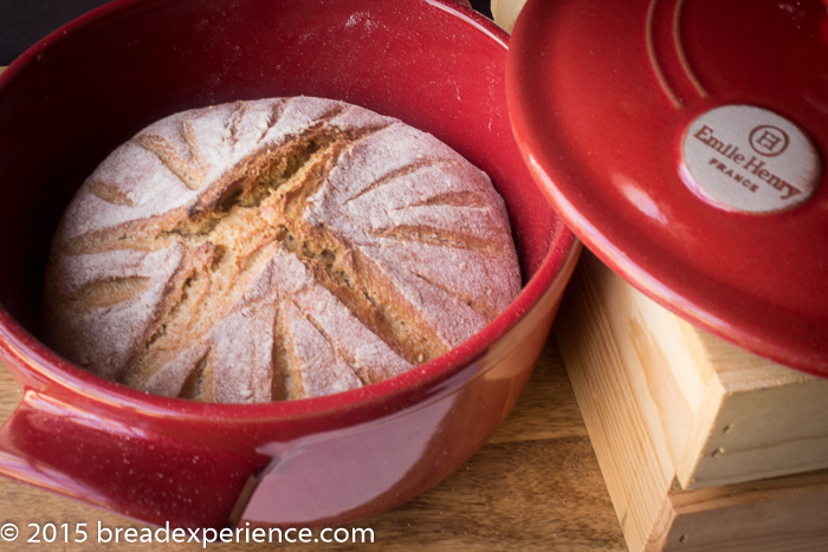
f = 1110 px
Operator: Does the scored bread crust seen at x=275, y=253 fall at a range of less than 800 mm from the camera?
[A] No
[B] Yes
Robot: [B] Yes
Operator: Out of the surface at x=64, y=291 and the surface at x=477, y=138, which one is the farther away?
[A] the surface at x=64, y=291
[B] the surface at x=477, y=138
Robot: [B] the surface at x=477, y=138
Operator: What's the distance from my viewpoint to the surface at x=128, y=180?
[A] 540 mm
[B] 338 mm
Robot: [A] 540 mm
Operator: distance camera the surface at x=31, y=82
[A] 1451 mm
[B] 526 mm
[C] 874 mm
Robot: [B] 526 mm
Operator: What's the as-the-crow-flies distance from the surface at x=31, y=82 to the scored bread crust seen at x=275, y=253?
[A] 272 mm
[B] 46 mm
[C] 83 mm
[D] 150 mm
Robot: [D] 150 mm
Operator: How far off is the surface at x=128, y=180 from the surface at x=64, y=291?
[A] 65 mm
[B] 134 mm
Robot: [A] 65 mm
